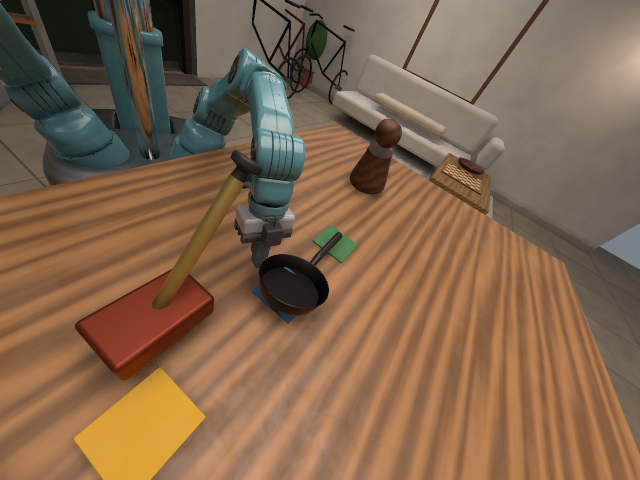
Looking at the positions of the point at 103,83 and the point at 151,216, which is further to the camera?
the point at 103,83

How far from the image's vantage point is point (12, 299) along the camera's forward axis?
341 mm

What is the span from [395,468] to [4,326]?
0.597 m

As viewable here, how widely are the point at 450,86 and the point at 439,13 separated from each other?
3.016ft

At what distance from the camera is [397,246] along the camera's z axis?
0.741 metres

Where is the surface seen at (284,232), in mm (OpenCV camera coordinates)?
(-66, -14, 433)

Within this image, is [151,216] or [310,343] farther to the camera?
[151,216]

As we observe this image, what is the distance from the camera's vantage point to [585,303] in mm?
2464

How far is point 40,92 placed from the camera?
518 millimetres

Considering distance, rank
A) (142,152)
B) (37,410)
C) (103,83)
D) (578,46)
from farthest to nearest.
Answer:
(578,46) → (103,83) → (142,152) → (37,410)

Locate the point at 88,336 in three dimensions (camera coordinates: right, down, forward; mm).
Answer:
(-283, 118, 283)

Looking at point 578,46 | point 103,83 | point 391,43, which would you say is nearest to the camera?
point 103,83

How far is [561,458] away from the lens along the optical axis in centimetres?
45.0

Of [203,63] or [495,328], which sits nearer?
[495,328]

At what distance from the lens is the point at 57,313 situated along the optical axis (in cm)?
34.7

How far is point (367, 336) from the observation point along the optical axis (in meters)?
0.490

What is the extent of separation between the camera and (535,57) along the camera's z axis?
115.00 inches

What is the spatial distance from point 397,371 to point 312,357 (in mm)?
177

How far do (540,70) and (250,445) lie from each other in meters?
4.610

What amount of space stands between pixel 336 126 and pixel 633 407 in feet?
9.434

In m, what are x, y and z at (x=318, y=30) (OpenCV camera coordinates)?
(-0.026, -3.607, 3.992)

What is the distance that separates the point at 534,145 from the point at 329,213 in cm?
414.6

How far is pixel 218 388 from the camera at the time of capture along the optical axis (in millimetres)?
350
